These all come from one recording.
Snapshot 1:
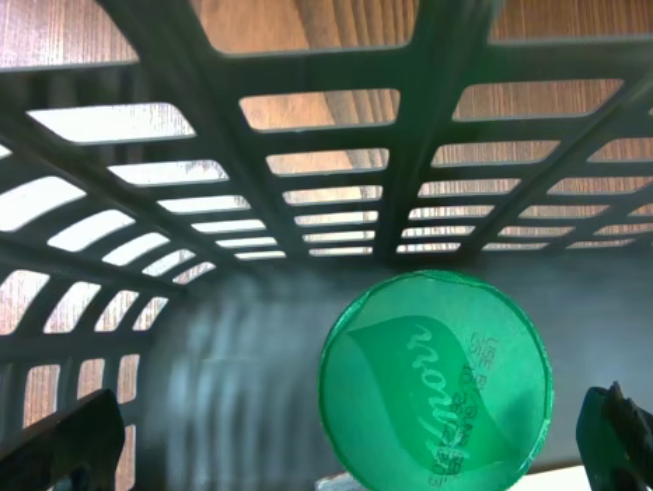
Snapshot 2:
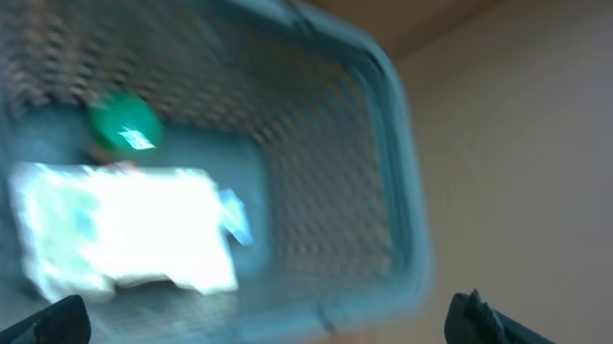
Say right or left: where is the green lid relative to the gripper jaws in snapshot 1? right
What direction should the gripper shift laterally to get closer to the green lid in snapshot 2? left
